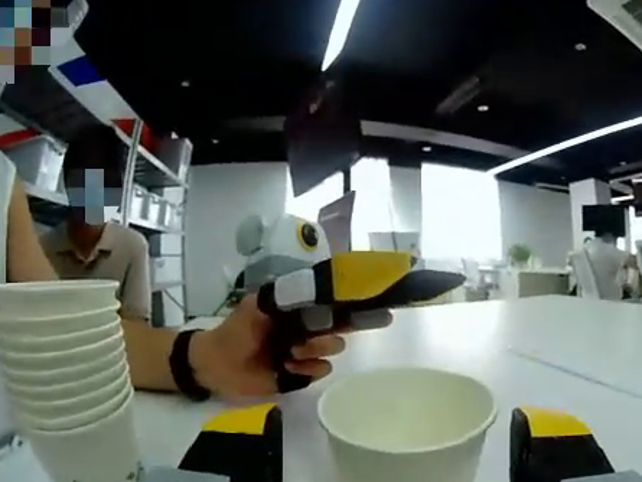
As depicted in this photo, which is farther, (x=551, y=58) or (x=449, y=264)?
(x=449, y=264)

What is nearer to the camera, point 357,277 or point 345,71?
point 357,277

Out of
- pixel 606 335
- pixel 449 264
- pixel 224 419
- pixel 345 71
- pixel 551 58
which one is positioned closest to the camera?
pixel 224 419

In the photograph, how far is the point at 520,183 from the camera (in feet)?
17.13

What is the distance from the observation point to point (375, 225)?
16.463 feet

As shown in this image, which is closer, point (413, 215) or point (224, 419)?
point (224, 419)

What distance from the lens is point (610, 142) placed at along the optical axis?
2.91 meters

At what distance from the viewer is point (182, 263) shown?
3.48m

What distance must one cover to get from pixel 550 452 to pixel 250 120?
4381 mm

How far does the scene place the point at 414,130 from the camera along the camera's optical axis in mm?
4117

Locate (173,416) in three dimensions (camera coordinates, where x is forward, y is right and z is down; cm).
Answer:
(23.6, -15.3, 15.8)

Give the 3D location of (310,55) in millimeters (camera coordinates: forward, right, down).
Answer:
(2638, -199, -1825)

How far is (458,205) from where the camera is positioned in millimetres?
5175

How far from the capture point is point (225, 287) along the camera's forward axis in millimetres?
4758

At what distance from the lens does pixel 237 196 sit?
5.02 m

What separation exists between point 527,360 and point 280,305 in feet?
1.11

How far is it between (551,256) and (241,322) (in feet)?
22.16

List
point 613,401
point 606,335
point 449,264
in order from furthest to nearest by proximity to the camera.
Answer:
1. point 449,264
2. point 606,335
3. point 613,401

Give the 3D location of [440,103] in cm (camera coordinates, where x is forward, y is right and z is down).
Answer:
(335.9, 139.7, -177.4)

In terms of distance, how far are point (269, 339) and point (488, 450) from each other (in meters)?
0.20

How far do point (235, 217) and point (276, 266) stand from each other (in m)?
4.95

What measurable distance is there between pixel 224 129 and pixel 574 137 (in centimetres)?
491.8

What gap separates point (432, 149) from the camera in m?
4.84
